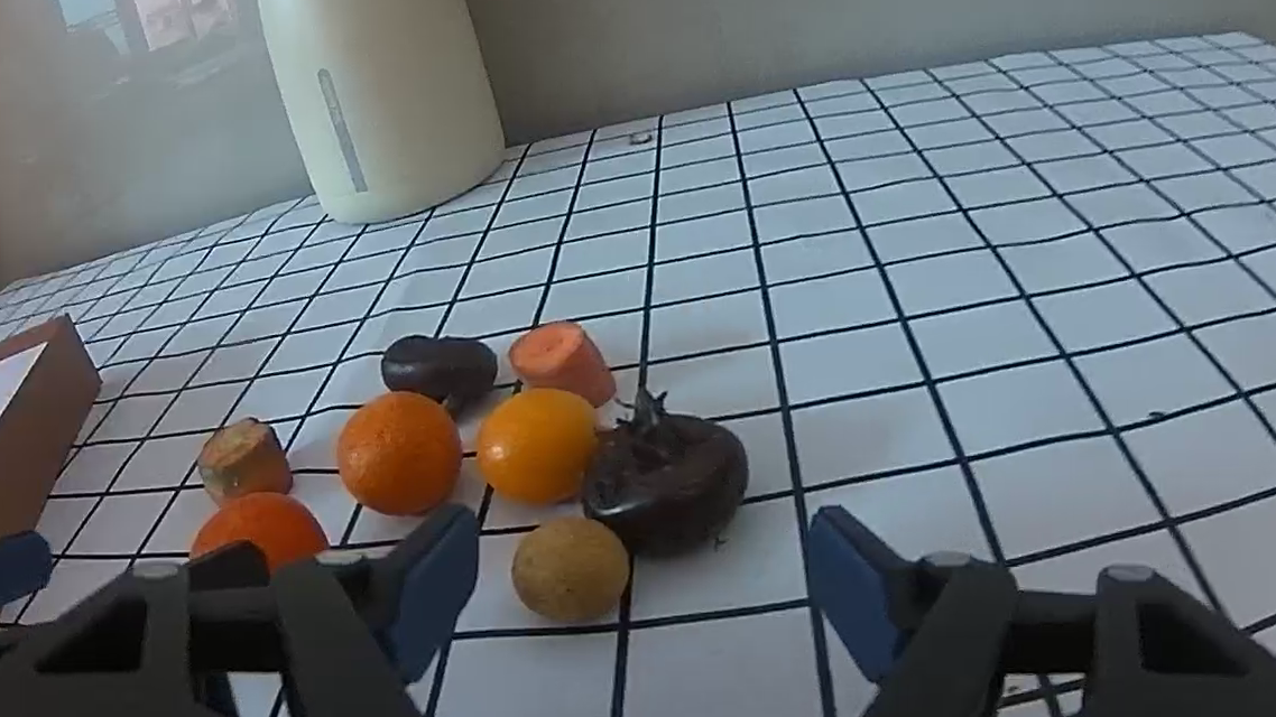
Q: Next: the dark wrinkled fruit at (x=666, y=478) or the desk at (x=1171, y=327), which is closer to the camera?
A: dark wrinkled fruit
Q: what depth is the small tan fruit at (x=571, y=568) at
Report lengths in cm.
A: 19.0
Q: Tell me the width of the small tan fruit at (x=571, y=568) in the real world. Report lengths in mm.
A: 29
